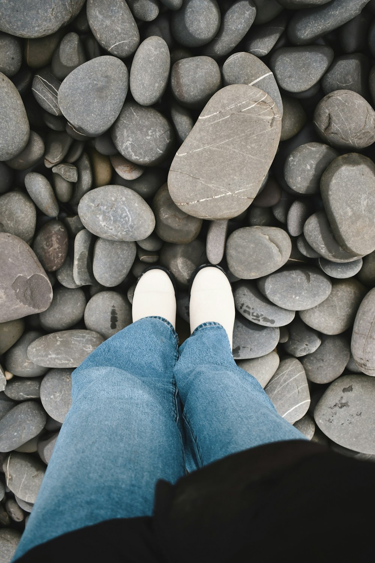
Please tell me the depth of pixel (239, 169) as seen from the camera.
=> About 33.6 in from the camera.
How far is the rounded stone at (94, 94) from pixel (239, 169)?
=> Roughly 13.0 in.
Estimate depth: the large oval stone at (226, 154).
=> Roughly 33.6 in from the viewpoint.
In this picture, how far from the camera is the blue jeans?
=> 23.1 in, roughly.
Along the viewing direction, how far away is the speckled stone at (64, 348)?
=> About 37.4 in.
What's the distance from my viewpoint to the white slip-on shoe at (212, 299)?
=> I'd say 36.9 in.
